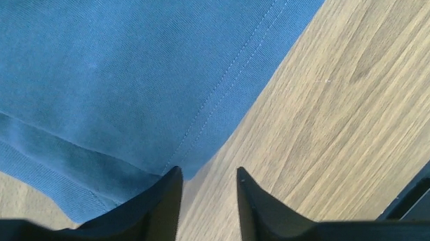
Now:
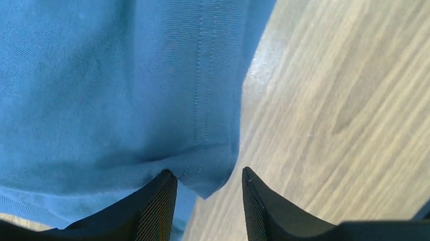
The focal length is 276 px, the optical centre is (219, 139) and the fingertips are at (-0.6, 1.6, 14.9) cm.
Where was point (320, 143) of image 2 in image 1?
[337, 92]
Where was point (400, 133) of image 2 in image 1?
[412, 90]
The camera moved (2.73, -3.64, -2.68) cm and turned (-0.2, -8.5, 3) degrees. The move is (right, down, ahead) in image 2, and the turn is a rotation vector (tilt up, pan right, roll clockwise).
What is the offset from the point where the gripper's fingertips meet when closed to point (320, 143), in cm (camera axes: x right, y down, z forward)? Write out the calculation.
In image 1: (337, 92)
Lens distortion: small
Without the rotation = (337, 92) rotated by (0.2, 8.5, -3) degrees = (386, 80)
Shift in x = 386 - 320 = 66 px
Pixels from centre = 386 - 219 = 167 px
Depth = (focal length × move right - pixels from centre × move ahead) / shift = (276 × 2.73 - 167 × (-2.68)) / 66 = (753.48 - (-447.56)) / 66 = 1201.04 / 66 = 18.2 cm
Right of the camera = (x - centre x) × depth / focal length = (320 - 219) × 18.2 / 276 = 6.7 cm
Down from the camera = (y - centre y) × depth / focal length = (143 - 139) × 18.2 / 276 = 0.3 cm
From the fingertips = (right, down, depth) - fingertips = (6.7, 0.3, 18.2) - (-0.6, 1.6, 14.9) = (7.3, -1.3, 3.3) cm
Between the fingers? no
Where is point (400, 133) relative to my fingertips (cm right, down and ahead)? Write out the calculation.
In image 1: (412, 90)
Lens distortion: small
Without the rotation = (412, 90) rotated by (0.2, 8.5, -3) degrees = (477, 70)
Shift in x = 477 - 400 = 77 px
Pixels from centre = 477 - 219 = 258 px
Depth = (focal length × move right - pixels from centre × move ahead) / shift = (276 × 2.73 - 258 × (-2.68)) / 77 = (753.48 - (-691.44)) / 77 = 1444.92 / 77 = 18.8 cm
Right of the camera ≈ 12.6 cm
Down from the camera ≈ -0.4 cm
From the fingertips = (right, down, depth) - fingertips = (12.6, -0.4, 18.8) - (-0.6, 1.6, 14.9) = (13.2, -2.0, 3.9) cm
Between the fingers? no
